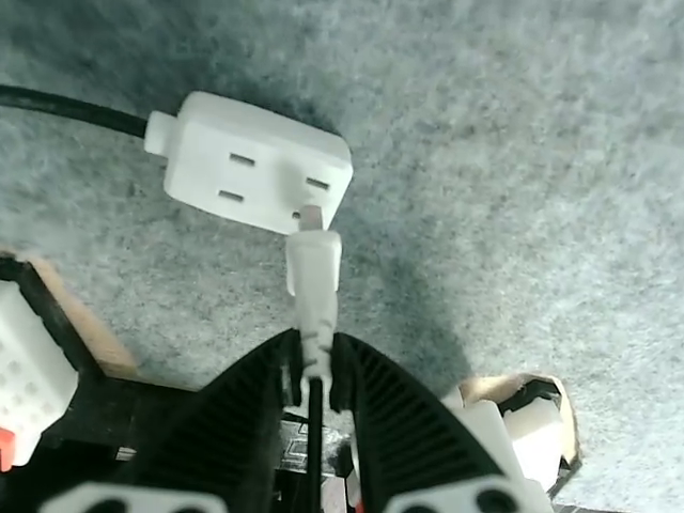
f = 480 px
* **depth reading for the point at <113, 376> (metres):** 0.20
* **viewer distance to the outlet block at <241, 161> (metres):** 0.13
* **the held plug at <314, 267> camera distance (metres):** 0.12
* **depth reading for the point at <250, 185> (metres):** 0.14
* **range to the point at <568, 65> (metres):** 0.14
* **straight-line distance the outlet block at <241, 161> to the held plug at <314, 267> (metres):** 0.04
